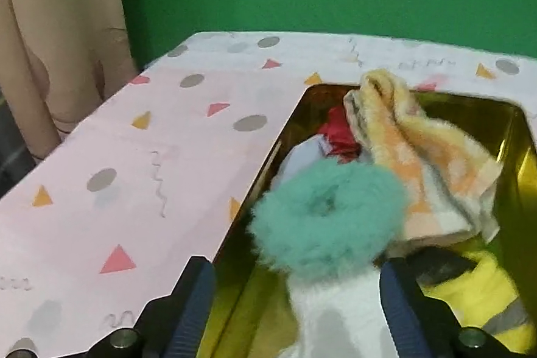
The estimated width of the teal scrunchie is 3.3 inches.
